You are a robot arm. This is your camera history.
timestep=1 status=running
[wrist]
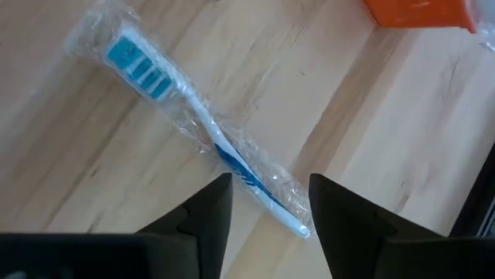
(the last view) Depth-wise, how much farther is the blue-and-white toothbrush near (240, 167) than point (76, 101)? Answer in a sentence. Relative to point (76, 101), the blue-and-white toothbrush near (240, 167) is further back by 3.7 cm.
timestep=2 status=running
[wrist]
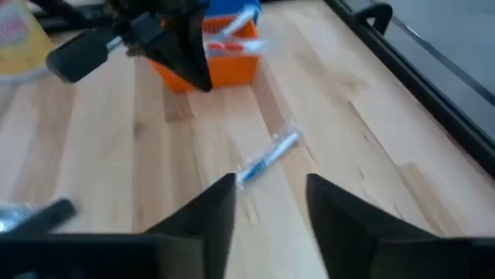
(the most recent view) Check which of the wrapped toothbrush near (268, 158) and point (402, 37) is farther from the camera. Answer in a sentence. Between the wrapped toothbrush near (268, 158) and point (402, 37), the more distant from the lens is point (402, 37).
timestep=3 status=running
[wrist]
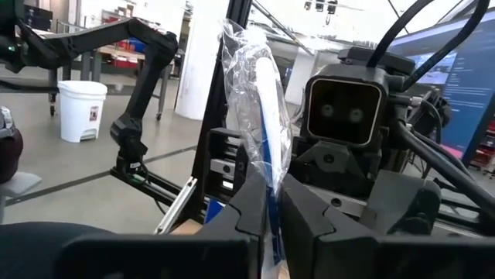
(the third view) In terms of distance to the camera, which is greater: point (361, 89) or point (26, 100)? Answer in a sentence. Measured from the camera, the farther of point (361, 89) and point (26, 100) is point (26, 100).
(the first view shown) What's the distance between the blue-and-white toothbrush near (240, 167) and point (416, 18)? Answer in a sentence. As the crow flies, the blue-and-white toothbrush near (240, 167) to point (416, 18) is 14.0 cm.
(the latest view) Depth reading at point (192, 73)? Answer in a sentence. The estimated depth of point (192, 73) from the camera is 423.2 cm.
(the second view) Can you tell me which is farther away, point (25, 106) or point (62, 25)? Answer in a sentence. Between point (62, 25) and point (25, 106), the one that lies farther from the camera is point (62, 25).
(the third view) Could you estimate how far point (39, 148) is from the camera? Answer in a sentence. The camera sees point (39, 148) at a depth of 232.3 cm.
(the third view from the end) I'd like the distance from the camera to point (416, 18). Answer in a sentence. Point (416, 18) sits 15.3 cm from the camera.
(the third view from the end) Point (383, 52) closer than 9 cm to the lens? No.
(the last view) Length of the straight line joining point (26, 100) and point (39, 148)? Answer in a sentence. distance from point (26, 100) to point (39, 148) is roughly 166.6 cm
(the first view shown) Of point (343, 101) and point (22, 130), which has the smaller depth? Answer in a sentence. Of point (343, 101) and point (22, 130), the shallower in depth is point (22, 130).
